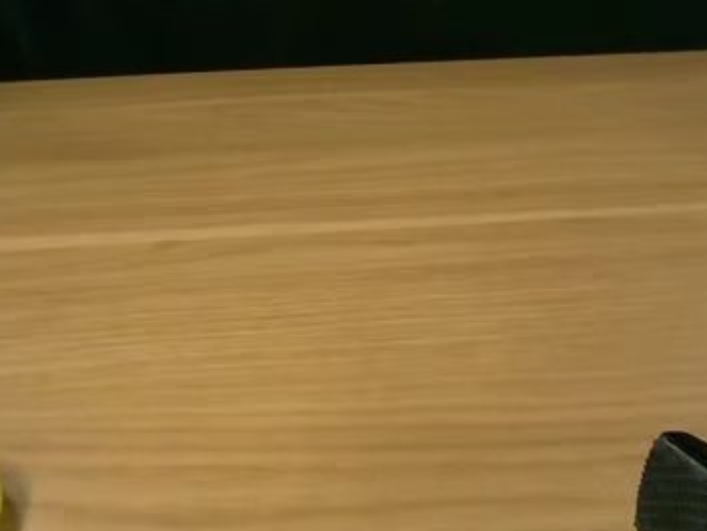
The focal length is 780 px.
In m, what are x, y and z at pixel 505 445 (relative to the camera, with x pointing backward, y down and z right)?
(-0.306, 0.067, 0.056)

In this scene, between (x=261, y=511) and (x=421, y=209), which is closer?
(x=261, y=511)

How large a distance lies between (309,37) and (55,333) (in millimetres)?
447

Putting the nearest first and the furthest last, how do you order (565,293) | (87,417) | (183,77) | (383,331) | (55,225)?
(87,417), (383,331), (565,293), (55,225), (183,77)

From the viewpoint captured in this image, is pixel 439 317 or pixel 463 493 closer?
pixel 463 493

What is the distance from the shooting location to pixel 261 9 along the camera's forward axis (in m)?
0.687

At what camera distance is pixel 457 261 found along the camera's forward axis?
1.319 ft

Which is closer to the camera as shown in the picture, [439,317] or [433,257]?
[439,317]

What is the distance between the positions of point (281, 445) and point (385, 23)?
19.94 inches

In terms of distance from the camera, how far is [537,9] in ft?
2.368

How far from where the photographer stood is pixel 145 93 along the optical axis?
562mm

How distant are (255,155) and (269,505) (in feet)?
0.859

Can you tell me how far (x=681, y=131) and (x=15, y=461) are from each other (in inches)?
17.55

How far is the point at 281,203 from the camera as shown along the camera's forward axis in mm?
441

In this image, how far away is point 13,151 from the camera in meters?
0.484

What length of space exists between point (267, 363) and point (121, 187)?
177 millimetres

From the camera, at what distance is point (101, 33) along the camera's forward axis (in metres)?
0.680

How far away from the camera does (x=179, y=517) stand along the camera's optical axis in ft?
0.892

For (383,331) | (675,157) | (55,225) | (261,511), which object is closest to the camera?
(261,511)

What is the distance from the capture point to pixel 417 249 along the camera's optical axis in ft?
1.343

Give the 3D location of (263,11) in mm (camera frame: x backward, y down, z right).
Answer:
(-688, -232, -82)

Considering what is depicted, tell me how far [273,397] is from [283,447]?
0.085 ft

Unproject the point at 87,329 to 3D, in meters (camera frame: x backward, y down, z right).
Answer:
(-0.349, 0.030, -0.122)
